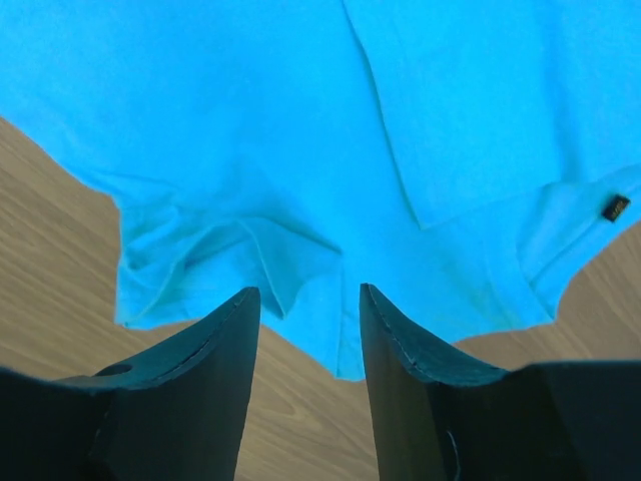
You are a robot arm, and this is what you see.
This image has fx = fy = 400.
The small dark square near 619,202 doesn't move. Which way, right or left, does the cloth near 433,152 need to travel in the image to reach it?
1) right
2) left
Answer: 1)
Advancing 22 cm: do the gripper fingertips pass the small dark square near 619,202?
1) No
2) Yes
Answer: 2)
